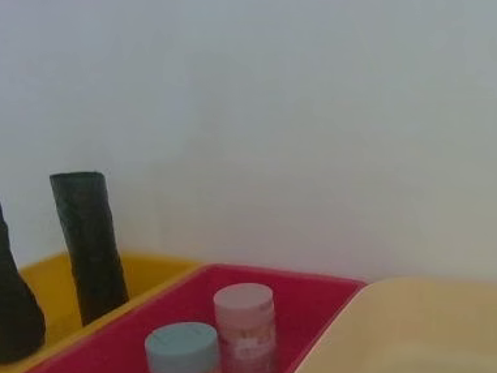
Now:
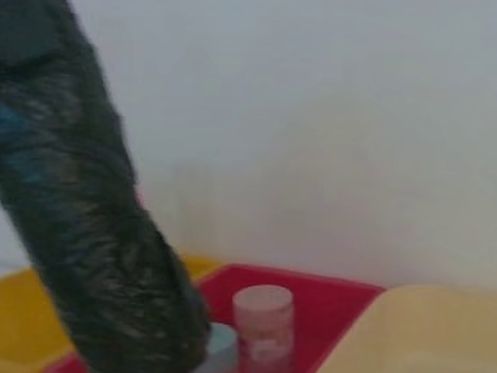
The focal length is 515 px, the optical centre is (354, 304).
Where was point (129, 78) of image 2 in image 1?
[100, 79]
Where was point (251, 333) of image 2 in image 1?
[232, 331]
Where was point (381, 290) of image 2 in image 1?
[363, 284]
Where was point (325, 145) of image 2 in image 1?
[301, 140]
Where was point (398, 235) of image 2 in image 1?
[377, 228]
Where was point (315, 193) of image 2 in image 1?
[292, 189]
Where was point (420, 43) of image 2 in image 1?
[392, 35]
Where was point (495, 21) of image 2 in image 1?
[464, 11]
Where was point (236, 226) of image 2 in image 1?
[215, 225]
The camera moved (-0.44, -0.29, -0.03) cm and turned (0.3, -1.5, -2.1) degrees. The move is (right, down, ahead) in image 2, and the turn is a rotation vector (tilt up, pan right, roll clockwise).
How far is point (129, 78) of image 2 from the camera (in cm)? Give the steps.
Match in image 1: (100, 79)
Lens distortion: small
Without the rotation = (100, 79) rotated by (-0.3, 1.5, 2.1) degrees = (125, 76)
Shift in x = 125 - 129 = -4 px, too small to triangulate
Depth by eye ≈ 52.4 cm
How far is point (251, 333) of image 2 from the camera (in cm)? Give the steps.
Match in image 1: (232, 331)
Lens distortion: small
Without the rotation = (232, 331) rotated by (-0.3, 1.5, 2.1) degrees = (245, 329)
Shift in x = 245 - 251 = -6 px, too small to triangulate
Depth by eye ≈ 41.8 cm
